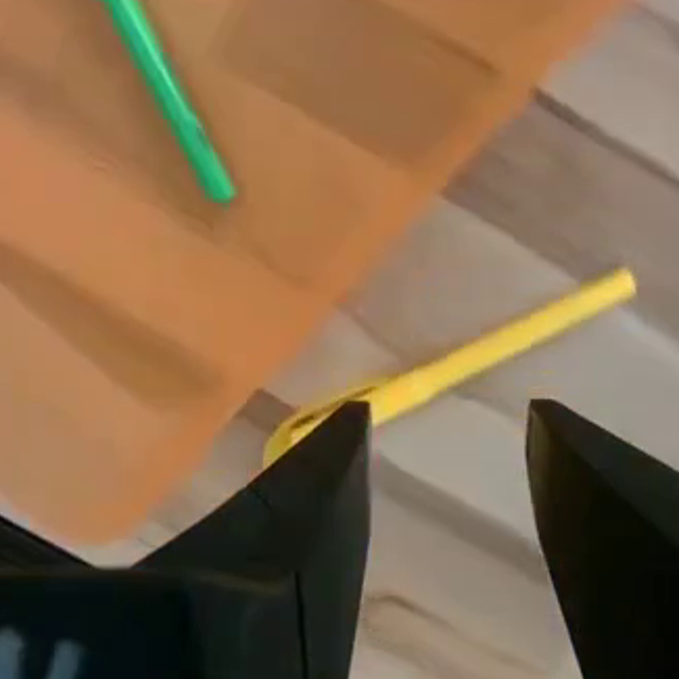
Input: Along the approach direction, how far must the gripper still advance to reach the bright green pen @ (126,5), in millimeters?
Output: Still 131 mm.
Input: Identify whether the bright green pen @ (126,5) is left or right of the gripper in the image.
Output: Hmm, left.
